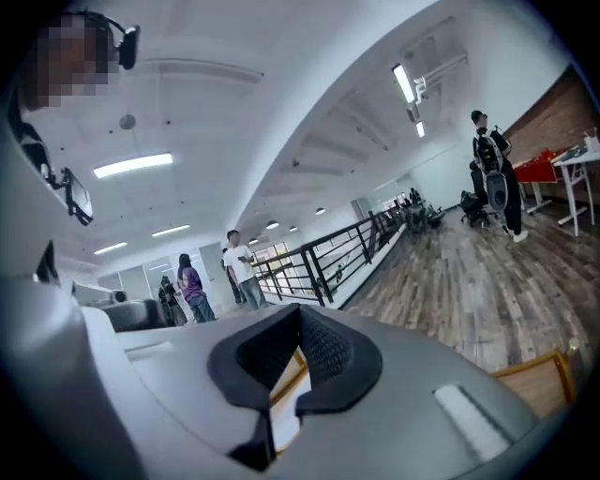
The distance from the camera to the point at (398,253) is 285 cm.
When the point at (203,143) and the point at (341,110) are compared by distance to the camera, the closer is the point at (203,143).
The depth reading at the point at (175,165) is 236 cm.
